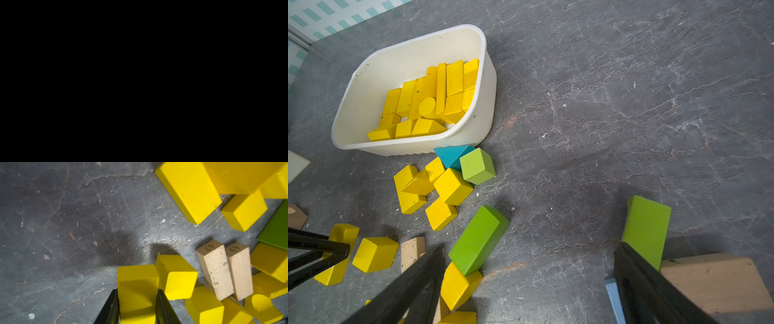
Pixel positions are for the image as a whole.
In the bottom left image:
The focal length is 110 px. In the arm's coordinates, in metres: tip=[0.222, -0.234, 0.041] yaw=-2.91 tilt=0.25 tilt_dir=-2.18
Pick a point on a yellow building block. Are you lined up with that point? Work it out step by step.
Yellow building block: pixel (137, 274)
Where the gripper would land: (136, 296)
Error right in the image ≈ 0.000 m
Error up in the image ≈ 0.026 m
Image right, in the arm's axes = (cos(yaw), sin(yaw)) = (cos(-2.91), sin(-2.91)) = (-0.973, -0.230)
Image up, in the arm's axes = (-sin(yaw), cos(yaw)) = (0.230, -0.973)
Move = error right × image right + error up × image up = 0.000 × (-0.973, -0.230) + 0.026 × (0.230, -0.973) = (0.006, -0.025) m
New position = tip + move = (0.222, -0.234) + (0.006, -0.025) = (0.228, -0.259) m
Distance to move = √(0.006² + (-0.025)²) = 0.026 m
Lined up (within 0.02 m)? 0.026 ≥ 0.02, so no
